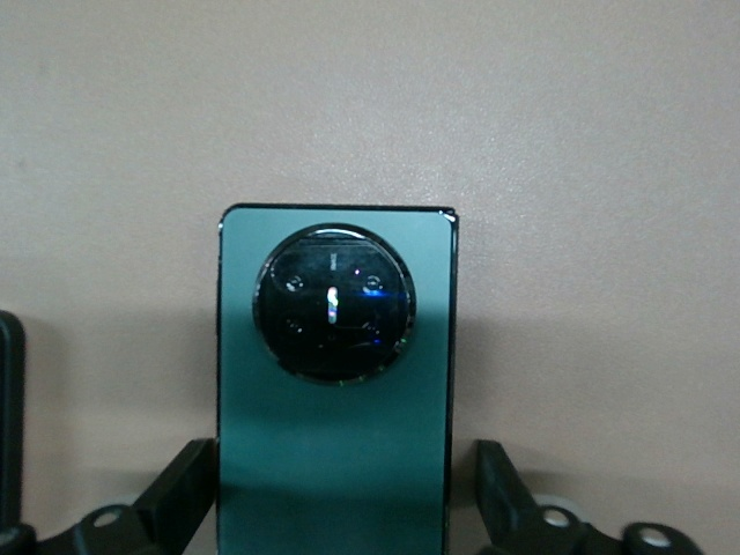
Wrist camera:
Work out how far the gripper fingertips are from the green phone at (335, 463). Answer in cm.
3.6
